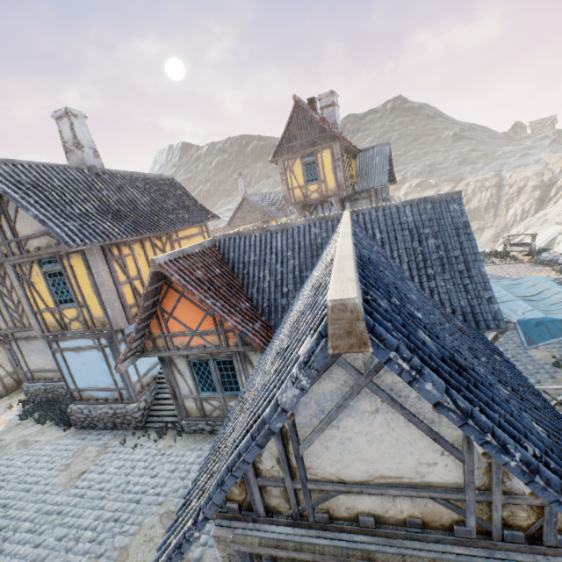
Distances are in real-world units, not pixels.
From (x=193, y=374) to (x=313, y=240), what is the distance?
591cm

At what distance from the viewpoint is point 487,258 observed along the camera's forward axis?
22141 millimetres

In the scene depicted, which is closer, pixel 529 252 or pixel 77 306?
pixel 77 306

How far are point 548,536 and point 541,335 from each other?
6.20m

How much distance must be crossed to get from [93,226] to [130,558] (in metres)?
9.00

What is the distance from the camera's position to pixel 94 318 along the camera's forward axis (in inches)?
392

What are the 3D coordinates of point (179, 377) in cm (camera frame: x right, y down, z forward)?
(-343, 325, 951)

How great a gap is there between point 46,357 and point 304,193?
1657 cm

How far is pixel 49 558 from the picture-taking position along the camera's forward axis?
680cm

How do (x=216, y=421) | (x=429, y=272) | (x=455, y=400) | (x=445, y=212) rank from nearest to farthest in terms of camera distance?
(x=455, y=400), (x=429, y=272), (x=445, y=212), (x=216, y=421)

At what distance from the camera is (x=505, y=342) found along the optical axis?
11.4 meters

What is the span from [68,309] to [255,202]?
72.7 feet

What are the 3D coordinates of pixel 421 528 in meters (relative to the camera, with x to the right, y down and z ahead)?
(1.47, 2.57, 2.92)

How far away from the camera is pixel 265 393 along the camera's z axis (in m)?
2.51

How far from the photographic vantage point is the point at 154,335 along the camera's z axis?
8.54 meters

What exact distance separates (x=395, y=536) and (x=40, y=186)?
12.2m

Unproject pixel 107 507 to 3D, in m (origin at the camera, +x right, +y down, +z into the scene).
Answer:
(-4.82, 6.29, 7.81)

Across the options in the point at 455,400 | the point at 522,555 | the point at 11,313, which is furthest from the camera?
the point at 11,313

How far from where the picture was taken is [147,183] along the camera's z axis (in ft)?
46.9

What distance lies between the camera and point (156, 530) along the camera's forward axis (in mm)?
6934

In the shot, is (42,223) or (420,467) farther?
(42,223)

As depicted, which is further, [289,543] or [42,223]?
[42,223]

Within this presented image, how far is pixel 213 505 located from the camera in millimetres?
2229
